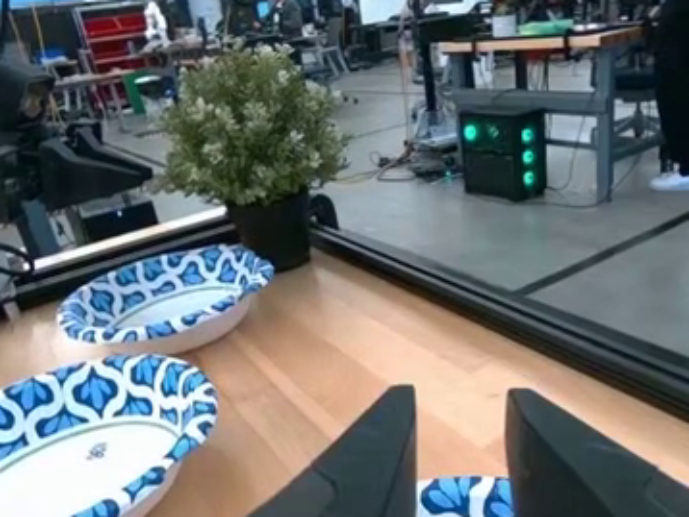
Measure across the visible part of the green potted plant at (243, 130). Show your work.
Actual span ≈ 15.4 cm
Edge pixels: (182, 87), (317, 183)
Apparent span = √((317 - 182)² + (183 - 87)²) = 166 px
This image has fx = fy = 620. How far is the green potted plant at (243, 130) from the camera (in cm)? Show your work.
Distance = focal length · actual span / apparent span = 620 · 15.4 / 166 = 57.5 cm
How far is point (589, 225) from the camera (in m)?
3.186
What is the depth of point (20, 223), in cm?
56.2
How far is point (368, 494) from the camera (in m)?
0.068
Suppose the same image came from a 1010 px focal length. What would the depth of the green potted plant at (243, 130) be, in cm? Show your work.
Distance = focal length · actual span / apparent span = 1010 · 15.4 / 166 = 93.7 cm
